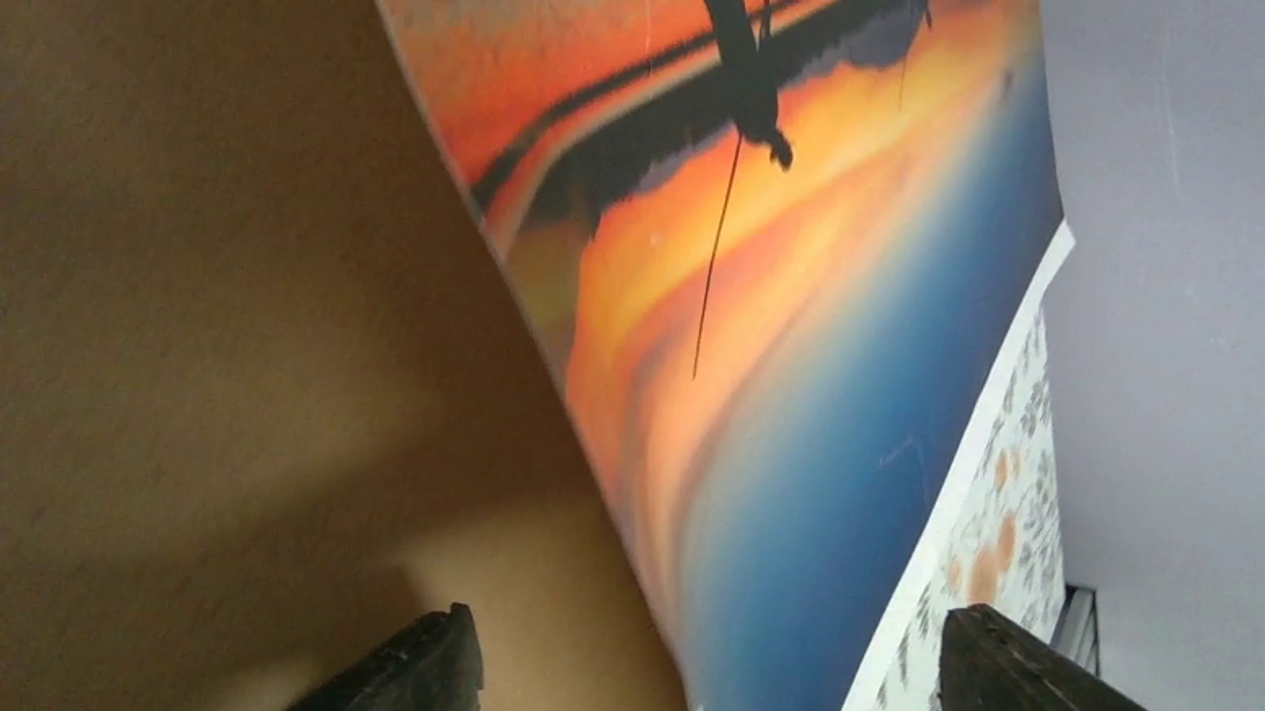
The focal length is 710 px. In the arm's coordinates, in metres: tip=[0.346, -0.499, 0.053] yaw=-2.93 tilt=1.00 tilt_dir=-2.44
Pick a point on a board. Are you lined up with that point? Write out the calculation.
Board: pixel (755, 175)
Going straight down, the gripper lands at: (541, 598)
Error right in the picture: about 0.062 m
Error up in the picture: about 0.081 m
Picture right, in the arm's axes = (cos(yaw), sin(yaw)) = (cos(-2.93), sin(-2.93)) = (-0.978, -0.210)
Picture up, in the arm's axes = (-sin(yaw), cos(yaw)) = (0.210, -0.978)
Move = error right * picture right + error up * picture up = 0.062 * (-0.978, -0.210) + 0.081 * (0.210, -0.978) = (-0.044, -0.092) m
New position = tip + move = (0.346, -0.499) + (-0.044, -0.092) = (0.302, -0.591) m
Length of the move = sqrt((-0.044)^2 + (-0.092)^2) = 0.102 m
Lined up (within 0.02 m)? 0.102 >= 0.02, so no
